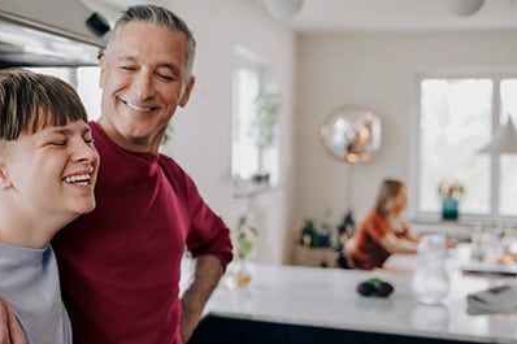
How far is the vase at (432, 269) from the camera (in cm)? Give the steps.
Edge pixels: (430, 234), (430, 304)
Physical size: about 26.2 cm
Size in the image = 304 - 234 = 70 px
Focal length: about 770 px
Depth = focal length * physical size / size in the image = 770 * 26.2 / 70 = 288.2 cm
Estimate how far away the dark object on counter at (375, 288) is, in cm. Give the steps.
Edge pixels: (356, 286), (393, 288)
Physical size: about 14.5 cm
Size in the image = sqrt((393 - 356)^2 + (288 - 286)^2) = 37 px
Depth = focal length * physical size / size in the image = 770 * 14.5 / 37 = 301.8 cm
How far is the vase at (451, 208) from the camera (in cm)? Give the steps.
Edge pixels: (450, 196), (450, 220)
Physical size: about 23.1 cm
Size in the image = 220 - 196 = 24 px
Depth = focal length * physical size / size in the image = 770 * 23.1 / 24 = 741.1 cm
